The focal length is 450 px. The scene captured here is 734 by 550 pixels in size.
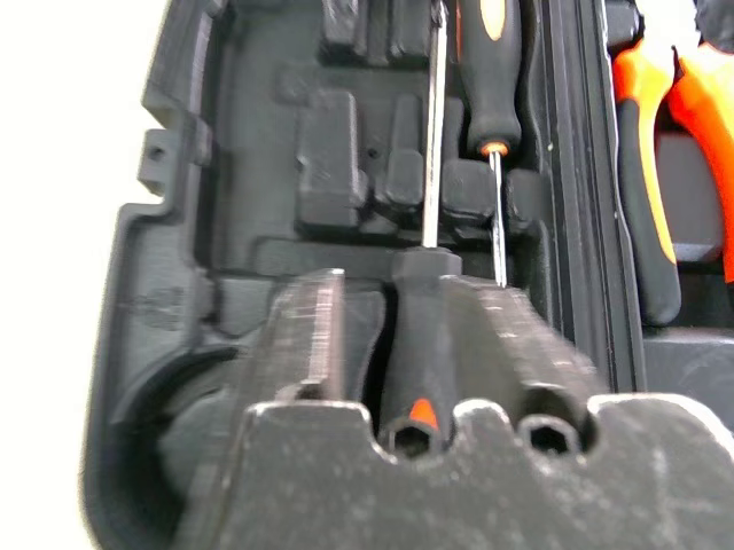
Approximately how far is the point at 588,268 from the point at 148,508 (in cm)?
14.1

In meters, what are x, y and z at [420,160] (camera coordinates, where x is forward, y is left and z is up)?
(0.153, -0.020, 0.038)

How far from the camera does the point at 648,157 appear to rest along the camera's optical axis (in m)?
0.15

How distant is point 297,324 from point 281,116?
115 millimetres

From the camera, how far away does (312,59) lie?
175 millimetres

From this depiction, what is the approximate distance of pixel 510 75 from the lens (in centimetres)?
16.5

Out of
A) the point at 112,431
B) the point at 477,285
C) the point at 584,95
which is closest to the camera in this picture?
the point at 477,285

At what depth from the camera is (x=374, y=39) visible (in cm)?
17.5

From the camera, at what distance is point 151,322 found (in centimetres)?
13.1

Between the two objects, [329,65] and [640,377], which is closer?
[640,377]

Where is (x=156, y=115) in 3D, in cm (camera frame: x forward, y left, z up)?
(15.0, 6.8, 5.2)

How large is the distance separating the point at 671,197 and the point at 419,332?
107 mm

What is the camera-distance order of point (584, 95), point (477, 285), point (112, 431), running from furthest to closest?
point (584, 95)
point (112, 431)
point (477, 285)

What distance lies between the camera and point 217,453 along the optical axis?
5.6 cm

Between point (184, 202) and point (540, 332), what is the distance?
0.11 metres

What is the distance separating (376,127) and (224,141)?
0.182 ft

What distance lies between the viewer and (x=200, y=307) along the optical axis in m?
0.13

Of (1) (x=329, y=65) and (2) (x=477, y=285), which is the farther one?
(1) (x=329, y=65)

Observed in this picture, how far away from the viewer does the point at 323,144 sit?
0.494ft

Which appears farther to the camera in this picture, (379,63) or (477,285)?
(379,63)

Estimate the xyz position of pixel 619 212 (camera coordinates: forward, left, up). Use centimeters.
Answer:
(14.2, -8.1, 1.9)

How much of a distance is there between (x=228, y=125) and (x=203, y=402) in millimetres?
99

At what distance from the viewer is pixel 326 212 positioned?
14.5 centimetres
